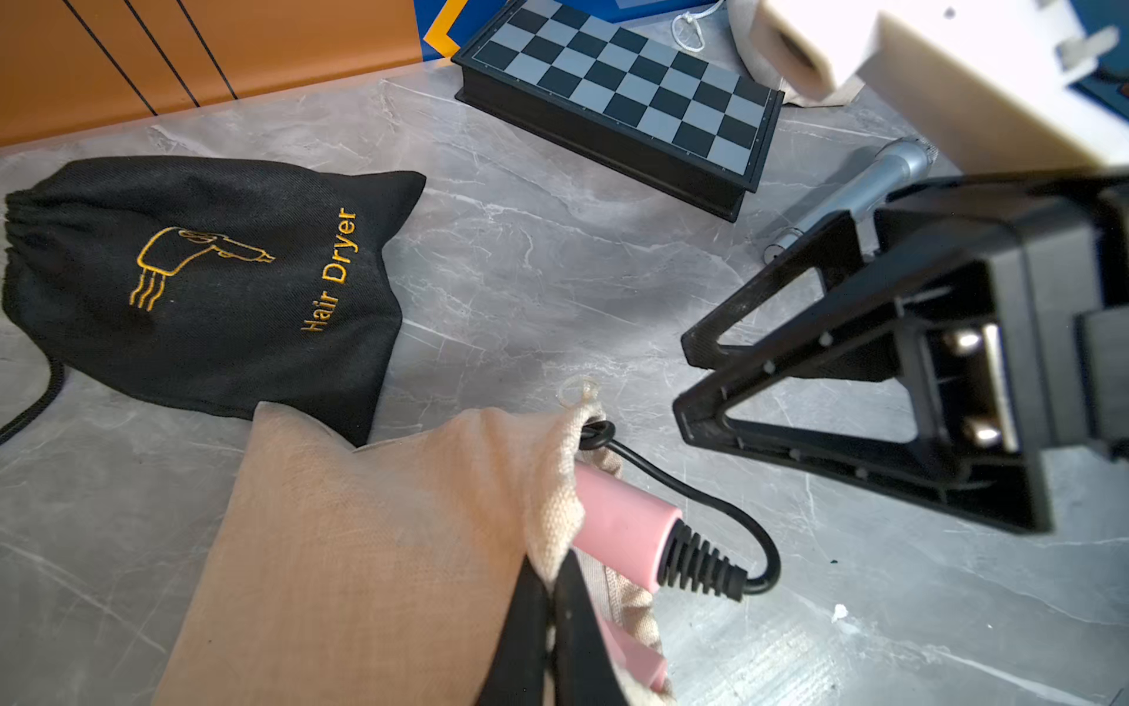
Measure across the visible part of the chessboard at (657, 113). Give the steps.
True span ~ 31.3 cm
Edge pixels: (478, 34), (764, 160)
Apparent span = sqrt((764 - 478)**2 + (160 - 34)**2) = 313 px
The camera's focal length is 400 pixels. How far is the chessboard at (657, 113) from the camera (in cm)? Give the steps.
Depth = focal length * true span / apparent span = 400 * 31.3 / 313 = 40.0 cm
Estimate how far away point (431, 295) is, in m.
0.321
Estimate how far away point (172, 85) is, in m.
0.385
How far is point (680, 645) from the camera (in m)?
0.241
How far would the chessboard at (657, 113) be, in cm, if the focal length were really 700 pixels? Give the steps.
Depth = focal length * true span / apparent span = 700 * 31.3 / 313 = 70.0 cm
